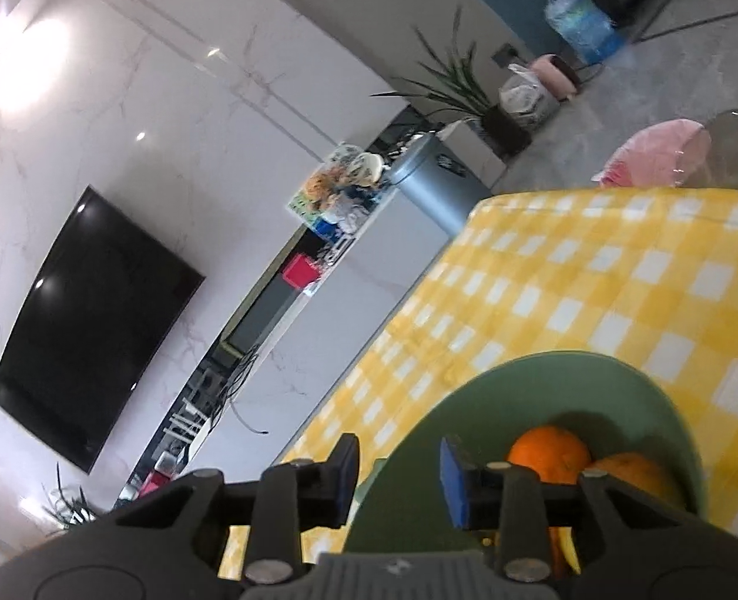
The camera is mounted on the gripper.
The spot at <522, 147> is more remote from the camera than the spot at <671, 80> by 0.65 m.
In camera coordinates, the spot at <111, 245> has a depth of 1.63 m.
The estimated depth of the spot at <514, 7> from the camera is 1.87 m.
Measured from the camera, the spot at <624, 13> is 1.72 m away.
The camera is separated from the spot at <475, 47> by 1.88 m.
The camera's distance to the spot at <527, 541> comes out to 0.06 m.
